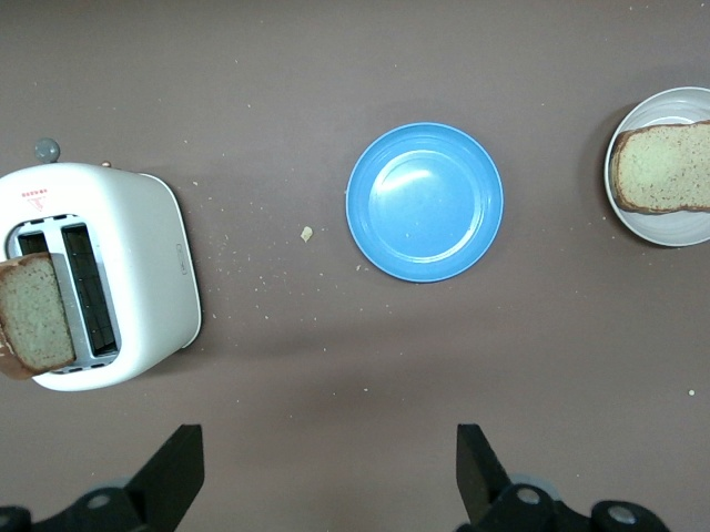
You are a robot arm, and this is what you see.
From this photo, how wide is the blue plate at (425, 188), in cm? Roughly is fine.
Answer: 20
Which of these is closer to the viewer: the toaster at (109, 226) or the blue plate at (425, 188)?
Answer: toaster
